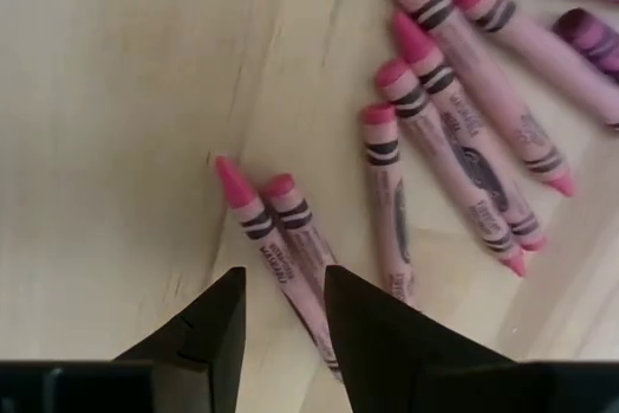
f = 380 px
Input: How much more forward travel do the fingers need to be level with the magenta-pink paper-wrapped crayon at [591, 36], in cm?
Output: 1.8 centimeters
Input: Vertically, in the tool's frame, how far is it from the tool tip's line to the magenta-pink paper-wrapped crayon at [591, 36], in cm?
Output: 6.5 centimeters up
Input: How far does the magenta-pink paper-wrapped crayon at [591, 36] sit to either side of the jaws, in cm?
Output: 8.1 centimeters right
